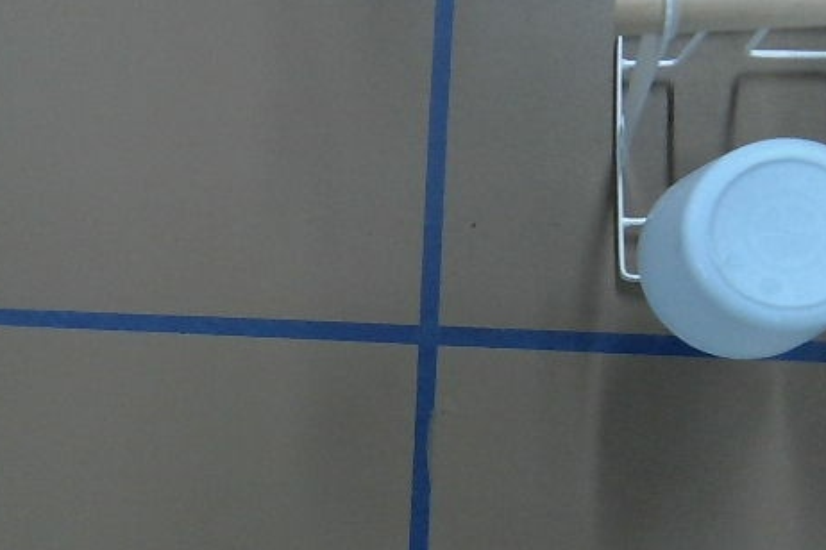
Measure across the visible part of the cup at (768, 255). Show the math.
Actual size ≈ 5.9 cm
Edges: (717, 161), (813, 336)
Apparent size = √((813 − 717)² + (336 − 161)²) = 200 px
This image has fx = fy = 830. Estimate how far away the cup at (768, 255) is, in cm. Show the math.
Distance = focal length × actual size / apparent size = 830 × 5.9 / 200 = 24.5 cm
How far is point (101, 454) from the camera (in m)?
0.453
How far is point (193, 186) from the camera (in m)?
0.457
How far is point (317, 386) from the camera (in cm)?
43.0
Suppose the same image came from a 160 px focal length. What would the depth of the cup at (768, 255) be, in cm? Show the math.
Distance = focal length × actual size / apparent size = 160 × 5.9 / 200 = 4.7 cm
